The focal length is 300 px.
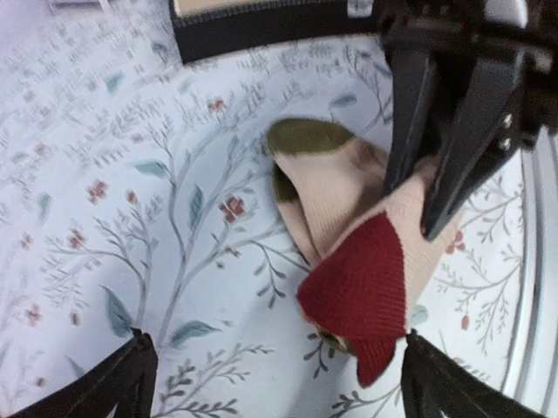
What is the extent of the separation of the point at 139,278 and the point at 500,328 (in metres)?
0.207

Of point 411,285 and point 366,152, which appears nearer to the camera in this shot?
point 411,285

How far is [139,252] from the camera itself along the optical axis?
15.5 centimetres

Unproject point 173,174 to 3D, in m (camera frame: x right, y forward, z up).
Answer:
(-0.064, 0.179, 0.019)

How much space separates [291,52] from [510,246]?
231 mm

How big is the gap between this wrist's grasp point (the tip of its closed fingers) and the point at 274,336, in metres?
0.042

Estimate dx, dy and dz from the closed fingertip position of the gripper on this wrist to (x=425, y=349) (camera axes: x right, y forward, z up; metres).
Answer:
(0.046, -0.016, 0.006)

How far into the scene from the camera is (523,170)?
179 mm

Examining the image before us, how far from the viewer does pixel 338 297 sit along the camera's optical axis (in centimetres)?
8.9

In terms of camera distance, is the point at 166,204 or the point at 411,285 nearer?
the point at 411,285

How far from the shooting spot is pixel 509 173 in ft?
0.582

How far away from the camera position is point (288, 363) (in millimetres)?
127

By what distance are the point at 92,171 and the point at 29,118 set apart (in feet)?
0.455

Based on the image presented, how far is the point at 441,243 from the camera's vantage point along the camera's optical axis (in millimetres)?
124

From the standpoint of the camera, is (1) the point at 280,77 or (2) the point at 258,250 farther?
(1) the point at 280,77

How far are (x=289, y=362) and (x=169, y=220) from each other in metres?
0.101

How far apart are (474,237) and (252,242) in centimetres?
13.5

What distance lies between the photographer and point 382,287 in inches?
3.62

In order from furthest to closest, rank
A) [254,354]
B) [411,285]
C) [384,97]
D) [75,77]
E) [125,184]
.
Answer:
[75,77]
[384,97]
[125,184]
[254,354]
[411,285]

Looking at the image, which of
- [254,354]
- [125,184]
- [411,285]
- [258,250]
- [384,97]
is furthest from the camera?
[384,97]

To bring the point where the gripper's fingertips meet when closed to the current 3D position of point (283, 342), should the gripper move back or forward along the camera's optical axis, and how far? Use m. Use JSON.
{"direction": "forward", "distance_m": 0.039}

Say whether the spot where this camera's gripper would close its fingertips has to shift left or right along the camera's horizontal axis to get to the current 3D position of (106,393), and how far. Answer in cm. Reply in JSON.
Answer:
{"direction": "left", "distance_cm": 4.7}

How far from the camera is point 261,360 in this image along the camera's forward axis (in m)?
0.128

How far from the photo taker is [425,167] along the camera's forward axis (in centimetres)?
12.3

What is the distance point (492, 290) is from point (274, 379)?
0.133 meters

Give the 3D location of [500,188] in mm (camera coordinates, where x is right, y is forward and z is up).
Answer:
(161, 171, 12)

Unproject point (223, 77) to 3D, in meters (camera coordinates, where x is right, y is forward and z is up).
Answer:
(-0.043, 0.224, 0.104)
